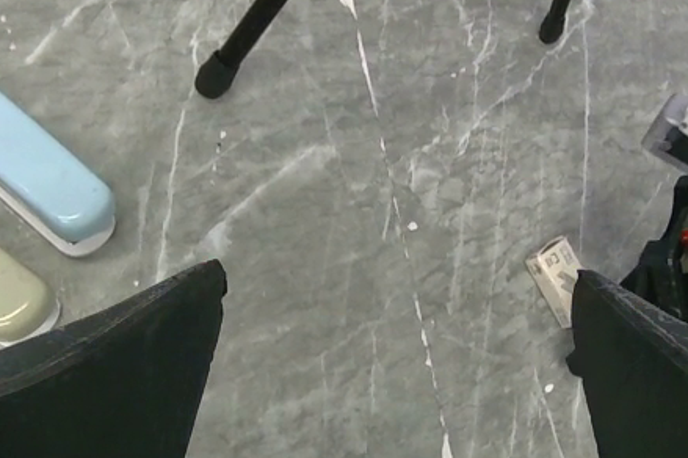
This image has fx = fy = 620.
| the light blue stapler at (18, 152) depth from viewpoint | 0.259 m. |
| sideways move to the light blue stapler at (18, 152) | Left: 0.167 m. |
